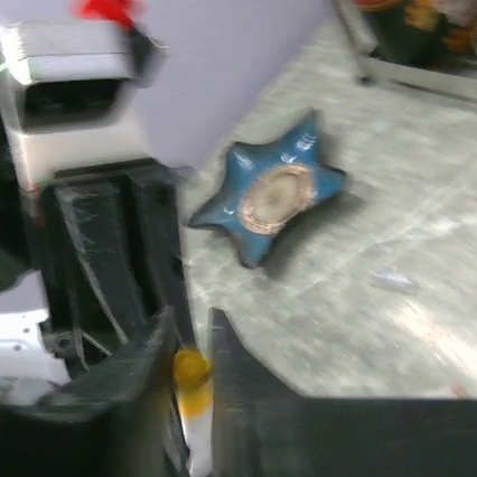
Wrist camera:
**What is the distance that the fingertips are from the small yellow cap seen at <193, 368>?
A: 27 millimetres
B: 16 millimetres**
B: 16 millimetres

